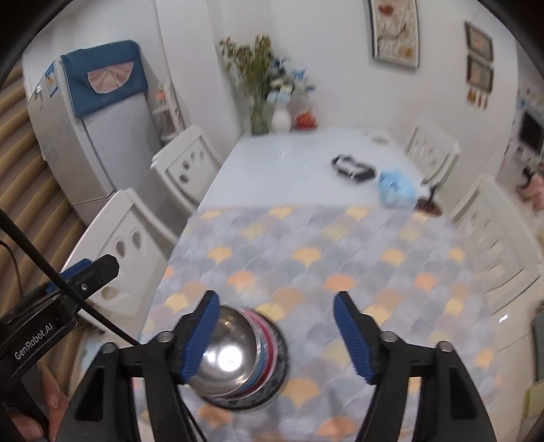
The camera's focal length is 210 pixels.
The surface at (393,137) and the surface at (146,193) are 140.9 centimeters apart.
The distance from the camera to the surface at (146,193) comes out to 102.4 centimeters.
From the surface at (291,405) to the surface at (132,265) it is 50.0 centimeters.
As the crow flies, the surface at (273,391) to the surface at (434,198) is 69.0 centimeters.
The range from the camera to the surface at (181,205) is 66.7 centimeters.
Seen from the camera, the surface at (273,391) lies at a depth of 24.2 centimeters.
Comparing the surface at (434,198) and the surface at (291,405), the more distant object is the surface at (434,198).
